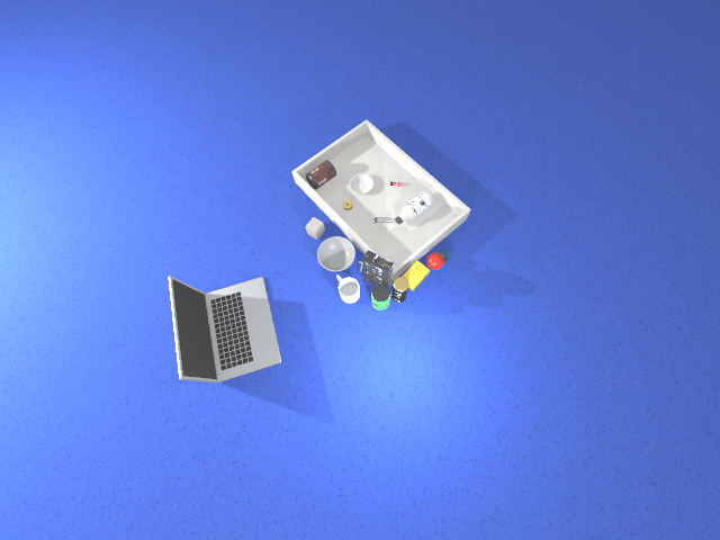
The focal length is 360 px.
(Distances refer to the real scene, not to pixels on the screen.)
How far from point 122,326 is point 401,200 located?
1156 millimetres

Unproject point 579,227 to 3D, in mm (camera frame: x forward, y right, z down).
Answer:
(1380, 847, -163)

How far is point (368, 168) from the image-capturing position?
1524 millimetres

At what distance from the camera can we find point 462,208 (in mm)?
1361

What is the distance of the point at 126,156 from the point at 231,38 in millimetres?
838

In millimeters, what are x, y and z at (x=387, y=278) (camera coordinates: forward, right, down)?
(1195, 92, 28)

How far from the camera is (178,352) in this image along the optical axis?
1051mm

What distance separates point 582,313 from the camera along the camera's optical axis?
125.7cm

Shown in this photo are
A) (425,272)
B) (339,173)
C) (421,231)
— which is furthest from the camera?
(339,173)

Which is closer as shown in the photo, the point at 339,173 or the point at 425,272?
the point at 425,272

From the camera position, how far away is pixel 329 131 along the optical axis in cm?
161.3

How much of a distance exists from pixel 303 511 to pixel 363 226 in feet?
3.203

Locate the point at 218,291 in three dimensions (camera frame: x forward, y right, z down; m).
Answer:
(1.333, -0.525, 0.082)

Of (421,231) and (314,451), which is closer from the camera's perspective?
(314,451)

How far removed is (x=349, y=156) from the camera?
155.1 centimetres

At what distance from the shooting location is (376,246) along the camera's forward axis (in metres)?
1.384

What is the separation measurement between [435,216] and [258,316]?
0.780 meters

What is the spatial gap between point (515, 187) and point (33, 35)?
2641 millimetres

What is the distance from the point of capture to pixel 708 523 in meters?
1.017

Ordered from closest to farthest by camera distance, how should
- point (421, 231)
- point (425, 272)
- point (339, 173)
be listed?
1. point (425, 272)
2. point (421, 231)
3. point (339, 173)

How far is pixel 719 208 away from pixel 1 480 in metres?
2.695

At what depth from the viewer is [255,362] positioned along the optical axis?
122.9cm

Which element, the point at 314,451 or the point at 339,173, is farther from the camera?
the point at 339,173
